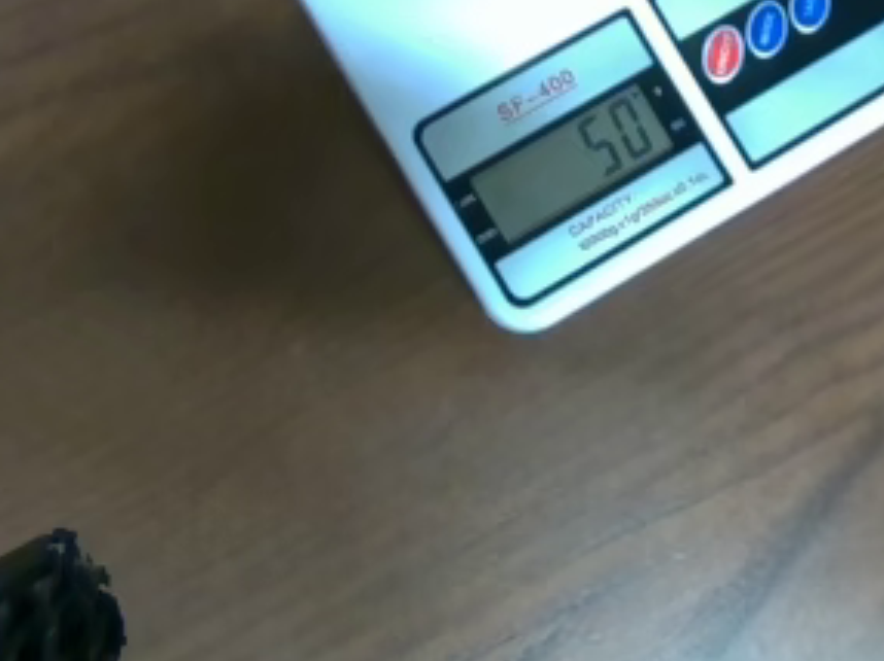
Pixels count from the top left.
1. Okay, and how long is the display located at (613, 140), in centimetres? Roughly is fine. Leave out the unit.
5
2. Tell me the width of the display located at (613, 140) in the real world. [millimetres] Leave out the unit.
21
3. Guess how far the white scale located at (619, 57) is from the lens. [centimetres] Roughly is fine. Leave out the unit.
27
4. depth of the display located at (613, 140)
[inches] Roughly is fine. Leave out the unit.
11
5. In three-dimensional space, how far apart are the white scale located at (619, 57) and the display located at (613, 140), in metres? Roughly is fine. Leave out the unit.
0.02
